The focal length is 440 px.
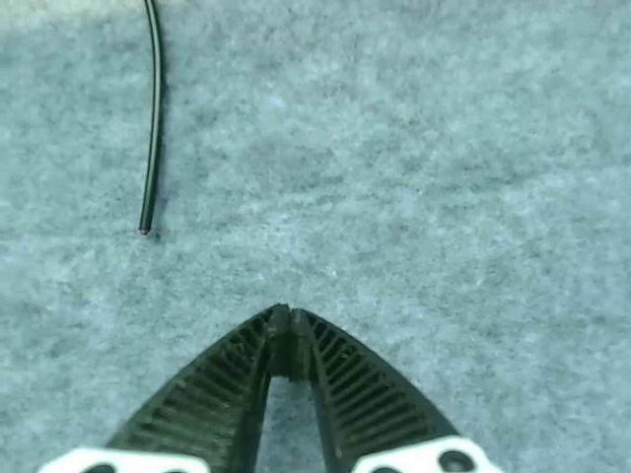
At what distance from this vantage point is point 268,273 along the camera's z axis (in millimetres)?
130

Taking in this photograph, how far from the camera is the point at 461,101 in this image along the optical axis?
0.436 feet

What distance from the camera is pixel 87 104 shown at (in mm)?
141

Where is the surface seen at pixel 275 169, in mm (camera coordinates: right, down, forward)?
(-15, -20, 134)

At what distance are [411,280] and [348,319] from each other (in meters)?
0.021

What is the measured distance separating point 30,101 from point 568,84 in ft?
0.546

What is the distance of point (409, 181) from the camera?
131 millimetres

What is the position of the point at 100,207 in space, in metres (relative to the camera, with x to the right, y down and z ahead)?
(-0.069, -0.009, 0.136)

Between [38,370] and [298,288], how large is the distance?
0.262 ft

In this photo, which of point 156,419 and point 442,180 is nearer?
point 156,419

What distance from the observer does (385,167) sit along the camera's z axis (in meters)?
0.132

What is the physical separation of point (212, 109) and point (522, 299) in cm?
10.7

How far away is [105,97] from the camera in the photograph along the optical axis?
0.141m

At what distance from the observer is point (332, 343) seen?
4.12 inches

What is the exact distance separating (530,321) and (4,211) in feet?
0.526

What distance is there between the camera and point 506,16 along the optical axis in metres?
0.136

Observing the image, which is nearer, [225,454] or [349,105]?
[225,454]

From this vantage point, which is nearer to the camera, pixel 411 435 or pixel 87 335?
pixel 411 435

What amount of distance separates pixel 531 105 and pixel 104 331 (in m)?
0.142

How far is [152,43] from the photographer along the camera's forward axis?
0.455ft

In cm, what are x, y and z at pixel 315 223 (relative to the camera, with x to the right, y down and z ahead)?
(-0.3, -0.4, 13.1)
